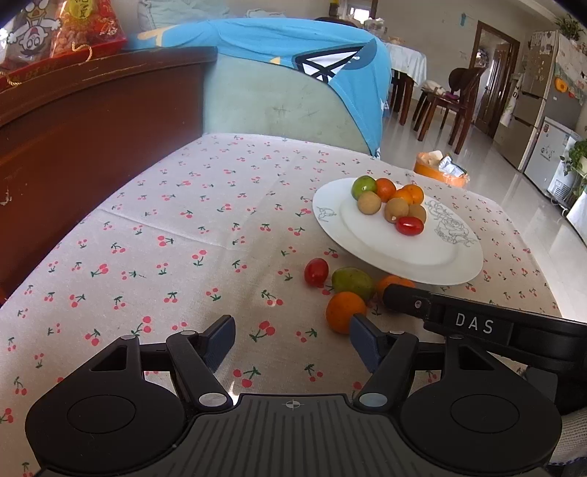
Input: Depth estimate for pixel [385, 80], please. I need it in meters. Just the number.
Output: 0.37
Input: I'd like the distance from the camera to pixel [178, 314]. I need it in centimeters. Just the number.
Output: 18
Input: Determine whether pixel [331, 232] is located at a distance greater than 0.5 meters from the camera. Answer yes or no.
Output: no
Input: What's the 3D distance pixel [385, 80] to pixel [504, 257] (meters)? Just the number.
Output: 0.33
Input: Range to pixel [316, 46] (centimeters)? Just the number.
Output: 34
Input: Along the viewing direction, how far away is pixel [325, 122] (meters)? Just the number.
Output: 0.43
